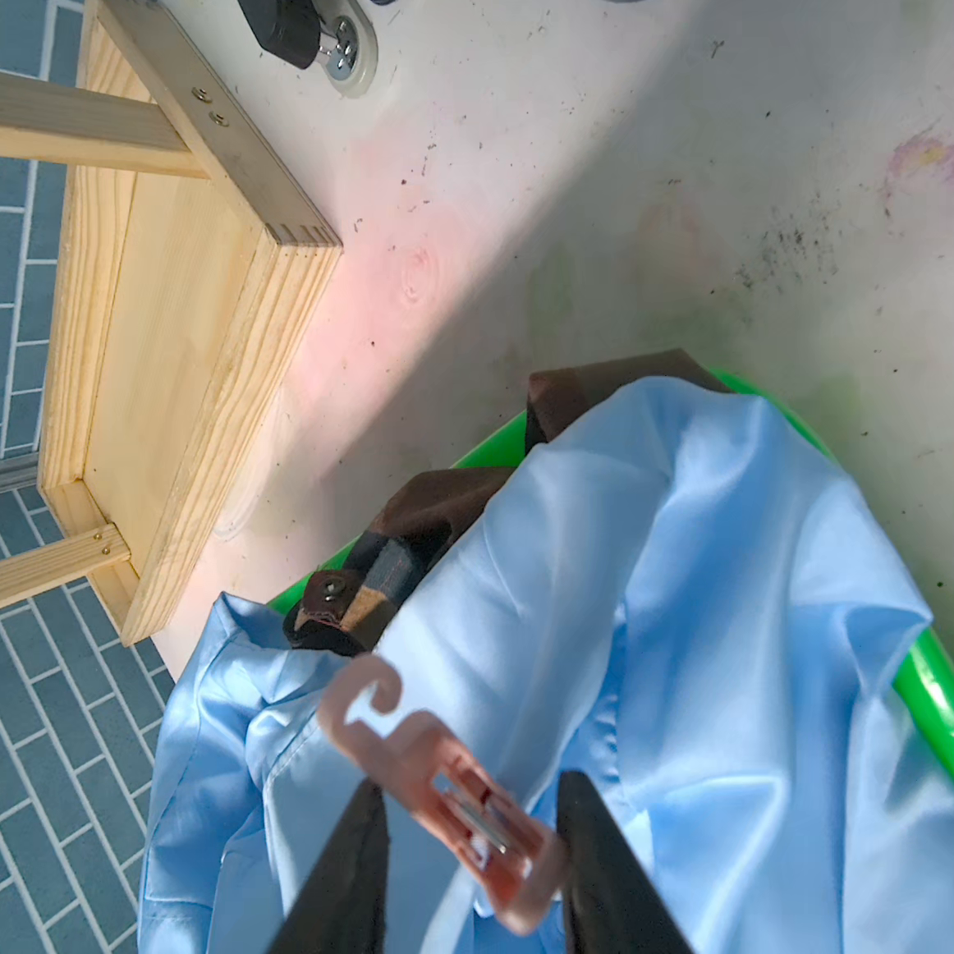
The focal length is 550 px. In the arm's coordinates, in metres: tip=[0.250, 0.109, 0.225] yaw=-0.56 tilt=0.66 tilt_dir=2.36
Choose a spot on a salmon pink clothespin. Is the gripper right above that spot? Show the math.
Salmon pink clothespin: pixel (521, 869)
Spot straight below the gripper: (748, 470)
Offset right in the picture ≈ 0.015 m (measured parallel to the ground, though from here the point appears left of the landing spot)
Offset up in the picture ≈ 0.002 m
Picture right, in the arm's axes = (cos(yaw), sin(yaw)) = (cos(-0.56), sin(-0.56)) = (0.847, -0.531)
Picture up, in the arm's axes = (-sin(yaw), cos(yaw)) = (0.531, 0.847)
Move = offset right * picture right + offset up * picture up = 0.015 * (0.847, -0.531) + 0.002 * (0.531, 0.847) = (0.014, -0.006) m
Target = tip + move = (0.250, 0.109) + (0.014, -0.006) = (0.264, 0.103) m
Length of the move = sqrt(0.014^2 + (-0.006)^2) = 0.015 m
Lined up (within 0.02 m)? 0.015 < 0.02, so yes
